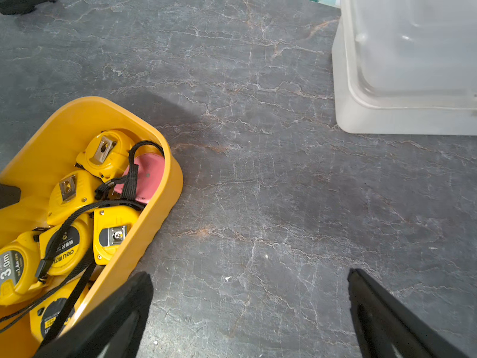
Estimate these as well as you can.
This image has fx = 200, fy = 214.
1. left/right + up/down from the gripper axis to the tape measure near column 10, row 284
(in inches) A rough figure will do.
It's 10 inches left and 4 inches down in the gripper's frame.
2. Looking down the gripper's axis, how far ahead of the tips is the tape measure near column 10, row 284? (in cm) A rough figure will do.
Around 7 centimeters to go.
